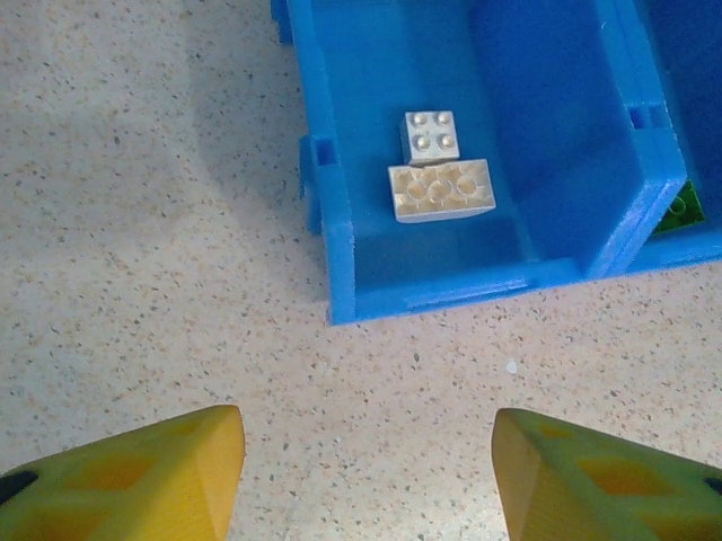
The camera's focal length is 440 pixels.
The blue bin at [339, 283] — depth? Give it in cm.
19.5 cm.

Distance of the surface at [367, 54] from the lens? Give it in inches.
12.0 in.

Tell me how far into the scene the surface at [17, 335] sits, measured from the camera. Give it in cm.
24.9 cm.

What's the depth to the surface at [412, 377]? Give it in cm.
27.4 cm.

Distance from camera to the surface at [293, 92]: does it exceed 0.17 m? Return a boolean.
True

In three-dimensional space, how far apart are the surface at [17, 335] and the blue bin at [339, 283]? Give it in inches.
7.8 in.

